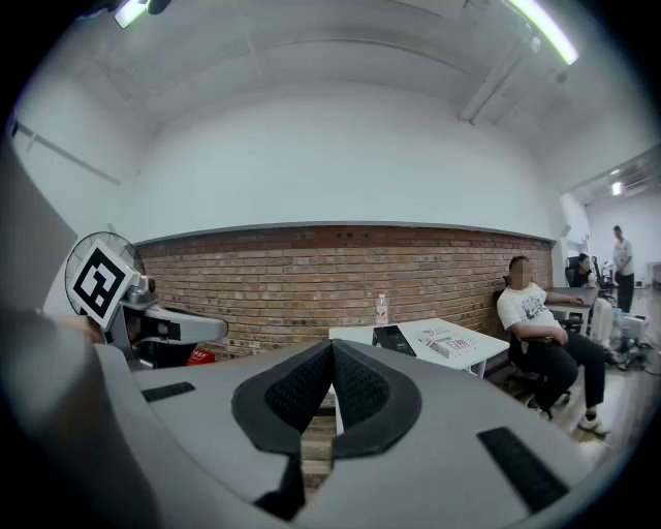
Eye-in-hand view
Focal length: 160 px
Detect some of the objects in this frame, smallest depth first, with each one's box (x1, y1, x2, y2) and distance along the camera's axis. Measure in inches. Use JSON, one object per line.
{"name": "white printed box", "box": [416, 328, 475, 360], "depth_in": 20.6}
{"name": "black box", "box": [372, 325, 416, 357], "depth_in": 24.2}
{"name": "clear plastic bottle", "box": [376, 294, 388, 326], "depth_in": 34.4}

